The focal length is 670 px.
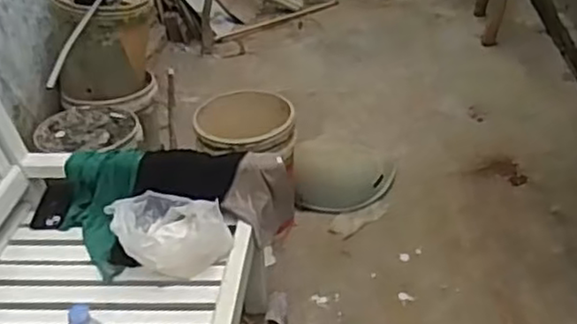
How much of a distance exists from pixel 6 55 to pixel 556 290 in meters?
1.936

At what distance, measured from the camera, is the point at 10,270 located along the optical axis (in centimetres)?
177.2

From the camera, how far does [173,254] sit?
1.626m

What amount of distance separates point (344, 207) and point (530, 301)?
0.802 meters

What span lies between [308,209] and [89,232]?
955mm

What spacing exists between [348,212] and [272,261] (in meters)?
0.381

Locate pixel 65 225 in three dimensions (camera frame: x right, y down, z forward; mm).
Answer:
(-583, 164, 1875)

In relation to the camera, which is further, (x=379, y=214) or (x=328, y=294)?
(x=379, y=214)

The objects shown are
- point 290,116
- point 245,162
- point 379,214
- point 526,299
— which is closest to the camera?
point 245,162

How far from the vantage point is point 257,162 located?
1778mm

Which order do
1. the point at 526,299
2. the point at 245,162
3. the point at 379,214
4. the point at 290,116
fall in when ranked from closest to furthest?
the point at 245,162
the point at 526,299
the point at 290,116
the point at 379,214

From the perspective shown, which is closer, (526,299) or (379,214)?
(526,299)

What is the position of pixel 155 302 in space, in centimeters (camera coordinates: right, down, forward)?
(-29.7, 31.6, 159.6)

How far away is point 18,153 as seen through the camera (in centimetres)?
190.6

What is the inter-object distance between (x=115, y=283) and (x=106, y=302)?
9.8cm

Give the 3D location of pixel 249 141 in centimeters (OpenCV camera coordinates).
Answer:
(-11.9, -6.6, 214.0)

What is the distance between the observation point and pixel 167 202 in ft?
5.850

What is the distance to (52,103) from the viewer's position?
2569mm

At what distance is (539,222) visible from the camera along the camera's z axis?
2377mm

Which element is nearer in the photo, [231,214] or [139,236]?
[139,236]

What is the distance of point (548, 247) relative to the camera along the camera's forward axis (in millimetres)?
2306

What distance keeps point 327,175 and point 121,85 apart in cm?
84.8

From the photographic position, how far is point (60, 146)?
2.284 meters
